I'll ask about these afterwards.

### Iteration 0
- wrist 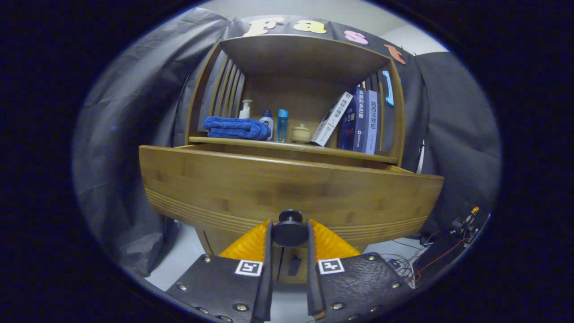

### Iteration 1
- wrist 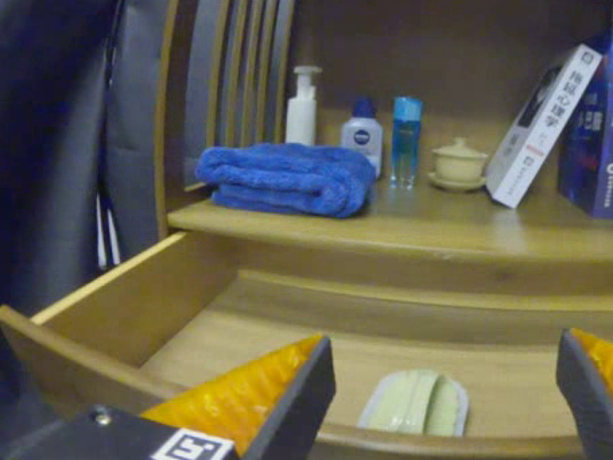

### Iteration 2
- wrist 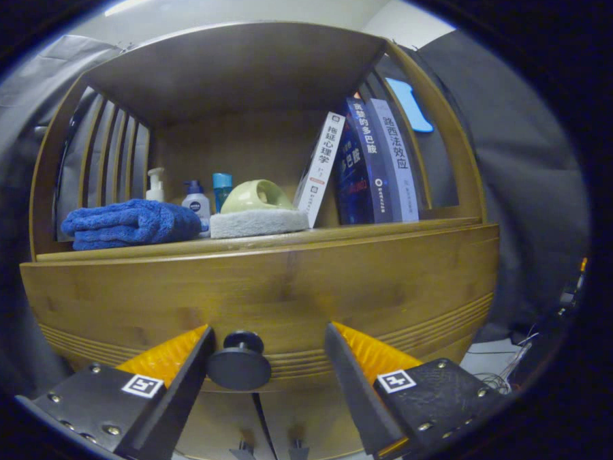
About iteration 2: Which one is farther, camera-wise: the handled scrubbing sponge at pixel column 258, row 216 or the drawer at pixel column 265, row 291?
For the handled scrubbing sponge at pixel column 258, row 216 versus the drawer at pixel column 265, row 291, the deeper object is the handled scrubbing sponge.
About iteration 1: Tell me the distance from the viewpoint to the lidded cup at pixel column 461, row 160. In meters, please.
The distance from the camera to the lidded cup at pixel column 461, row 160 is 0.554 m.
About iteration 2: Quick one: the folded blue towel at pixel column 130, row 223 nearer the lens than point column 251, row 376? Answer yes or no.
no
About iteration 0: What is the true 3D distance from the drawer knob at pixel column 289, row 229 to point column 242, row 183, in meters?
The distance of the drawer knob at pixel column 289, row 229 from point column 242, row 183 is about 0.076 m.
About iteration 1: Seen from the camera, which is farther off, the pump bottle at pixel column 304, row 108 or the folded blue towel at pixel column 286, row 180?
Of the pump bottle at pixel column 304, row 108 and the folded blue towel at pixel column 286, row 180, the one sitting further away is the pump bottle.
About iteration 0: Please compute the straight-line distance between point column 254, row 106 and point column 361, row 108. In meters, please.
The segment joining point column 254, row 106 and point column 361, row 108 has a length of 0.458 m.
